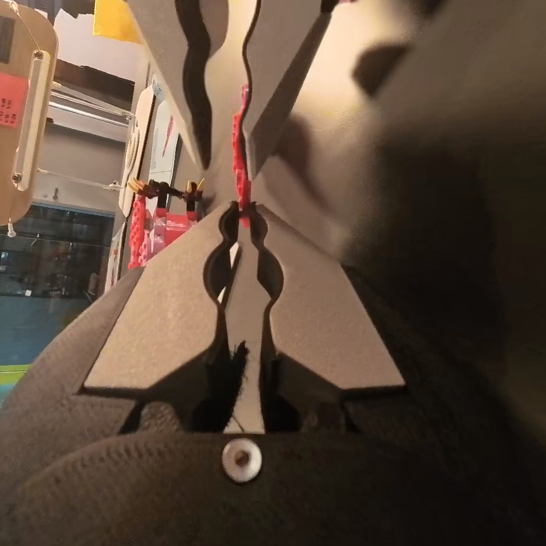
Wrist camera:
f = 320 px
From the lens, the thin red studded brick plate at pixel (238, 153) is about 129 millimeters away.
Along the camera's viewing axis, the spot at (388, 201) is 116 millimeters out.
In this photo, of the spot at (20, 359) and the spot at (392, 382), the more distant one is the spot at (20, 359).
